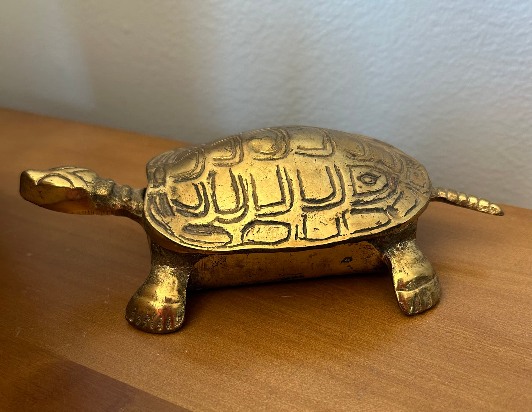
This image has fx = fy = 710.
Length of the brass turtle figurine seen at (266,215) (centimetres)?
19.0 cm.

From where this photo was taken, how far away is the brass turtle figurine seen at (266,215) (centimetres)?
27.8 cm.

